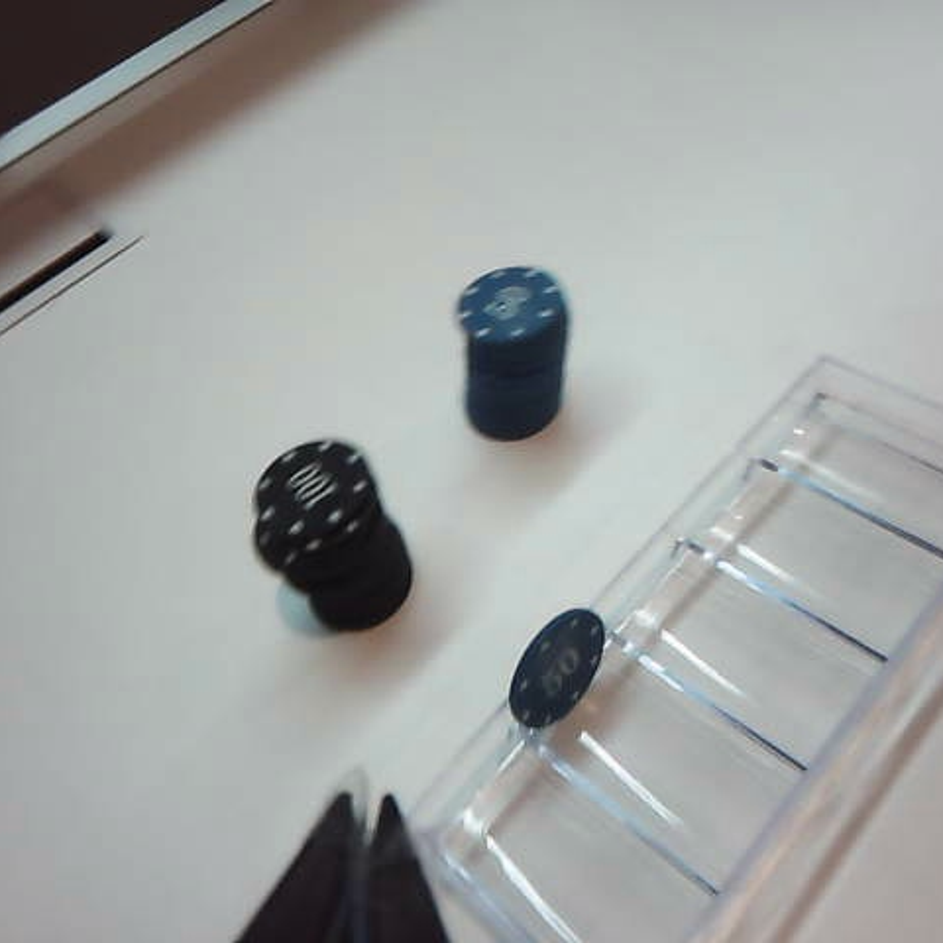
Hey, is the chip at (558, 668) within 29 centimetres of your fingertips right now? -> Yes.
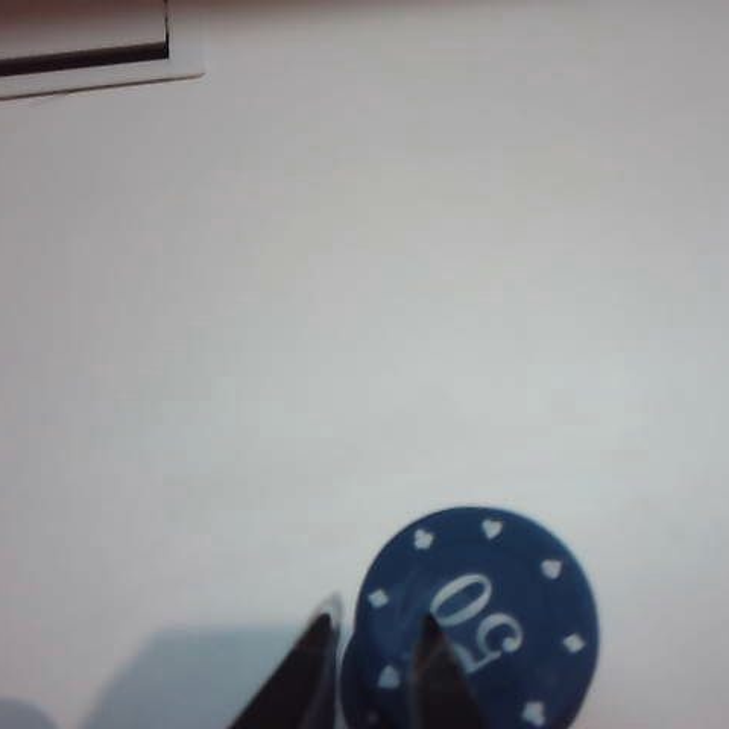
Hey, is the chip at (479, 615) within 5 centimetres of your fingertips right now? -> Yes.
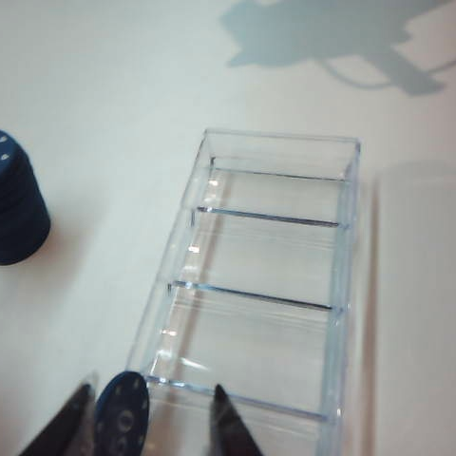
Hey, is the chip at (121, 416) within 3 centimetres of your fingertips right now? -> No.
